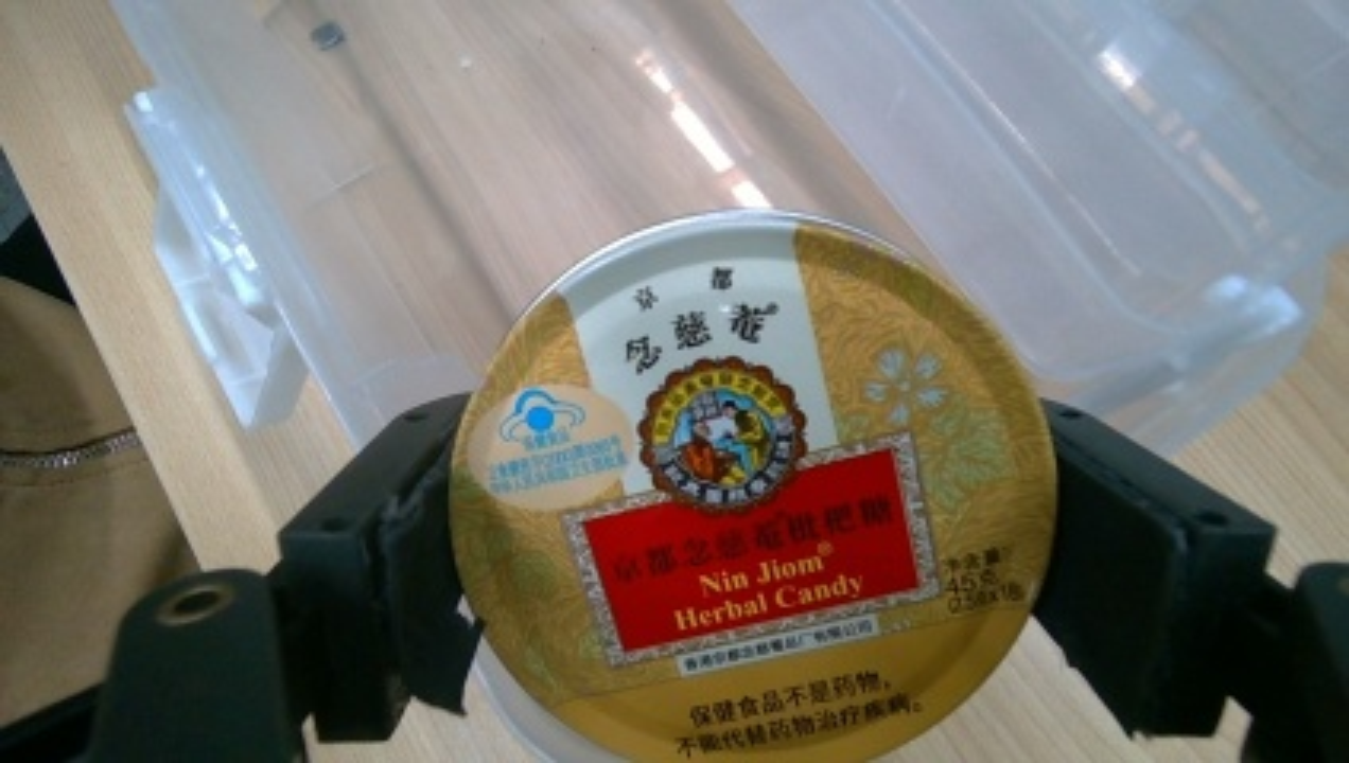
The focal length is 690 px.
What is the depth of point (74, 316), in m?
0.29
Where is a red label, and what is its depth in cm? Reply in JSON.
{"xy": [704, 573], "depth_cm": 7.0}
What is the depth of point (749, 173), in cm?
25.9
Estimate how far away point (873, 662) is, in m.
0.07
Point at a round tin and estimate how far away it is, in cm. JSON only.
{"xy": [752, 488], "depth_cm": 6.8}
